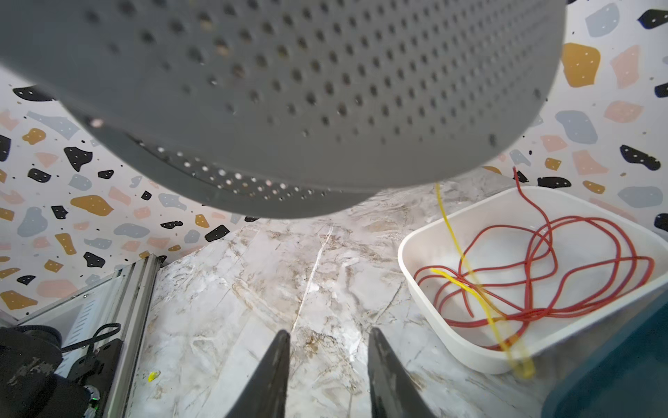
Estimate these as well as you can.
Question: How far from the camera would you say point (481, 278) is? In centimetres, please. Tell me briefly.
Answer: It's 31.3 centimetres away.

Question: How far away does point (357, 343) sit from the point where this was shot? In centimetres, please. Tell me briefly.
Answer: I'd say 29.5 centimetres.

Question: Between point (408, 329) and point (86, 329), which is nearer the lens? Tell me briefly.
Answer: The nearer one is point (408, 329).

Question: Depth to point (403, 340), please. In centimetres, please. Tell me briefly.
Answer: 28.6 centimetres from the camera.

